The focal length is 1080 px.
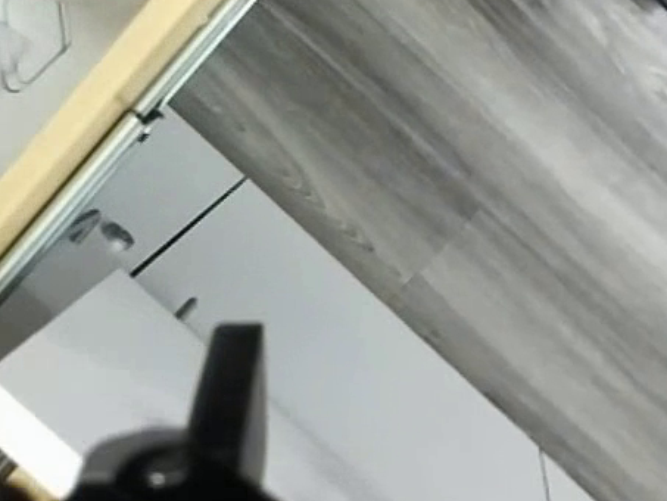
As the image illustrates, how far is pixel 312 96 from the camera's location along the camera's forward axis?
1.19 m

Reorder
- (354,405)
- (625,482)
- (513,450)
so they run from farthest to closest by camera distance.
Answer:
(625,482)
(513,450)
(354,405)

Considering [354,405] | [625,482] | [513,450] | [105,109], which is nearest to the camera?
[105,109]

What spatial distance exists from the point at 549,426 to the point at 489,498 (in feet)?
1.09

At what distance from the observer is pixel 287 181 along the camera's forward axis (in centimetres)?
121.0

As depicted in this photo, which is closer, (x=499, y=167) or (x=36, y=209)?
(x=36, y=209)

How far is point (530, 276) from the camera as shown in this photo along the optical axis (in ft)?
3.96

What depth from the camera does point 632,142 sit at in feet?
3.83

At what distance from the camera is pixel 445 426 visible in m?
0.99

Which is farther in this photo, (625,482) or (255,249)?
(625,482)

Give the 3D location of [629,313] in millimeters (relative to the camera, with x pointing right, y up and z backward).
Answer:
(332, -70, -1208)

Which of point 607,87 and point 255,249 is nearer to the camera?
point 255,249

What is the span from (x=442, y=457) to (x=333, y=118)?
0.43 metres

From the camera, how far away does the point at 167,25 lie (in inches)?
14.95

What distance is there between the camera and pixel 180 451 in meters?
0.12

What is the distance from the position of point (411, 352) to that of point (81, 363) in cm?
66.2

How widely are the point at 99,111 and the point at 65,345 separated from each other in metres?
0.11

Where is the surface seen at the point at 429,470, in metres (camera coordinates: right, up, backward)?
(0.078, -0.178, -0.876)

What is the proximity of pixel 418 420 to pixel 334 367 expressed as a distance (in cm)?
11.0

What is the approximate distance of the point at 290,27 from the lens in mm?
1173

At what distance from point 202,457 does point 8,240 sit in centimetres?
32.9

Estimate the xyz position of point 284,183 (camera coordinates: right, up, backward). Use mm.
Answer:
(-54, 75, -1211)

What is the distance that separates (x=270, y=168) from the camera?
47.57 inches
